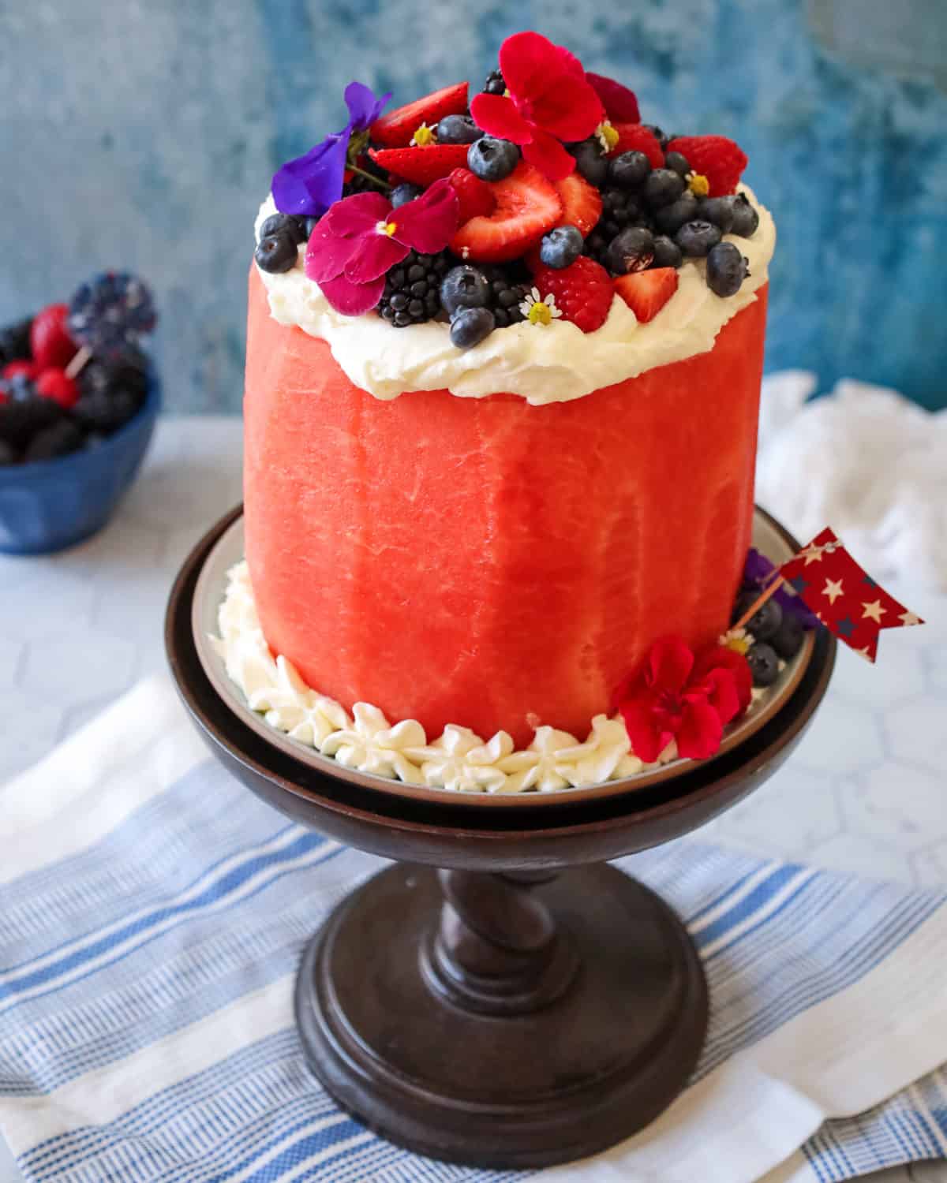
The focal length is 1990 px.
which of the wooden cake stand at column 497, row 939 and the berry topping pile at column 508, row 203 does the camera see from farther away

wooden cake stand

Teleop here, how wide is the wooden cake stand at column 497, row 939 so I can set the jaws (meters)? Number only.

0.233

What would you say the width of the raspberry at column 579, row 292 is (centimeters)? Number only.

2.3

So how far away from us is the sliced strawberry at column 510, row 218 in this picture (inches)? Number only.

22.2

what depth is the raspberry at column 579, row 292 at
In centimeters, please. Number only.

55.4

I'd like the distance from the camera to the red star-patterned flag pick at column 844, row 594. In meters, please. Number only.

0.625

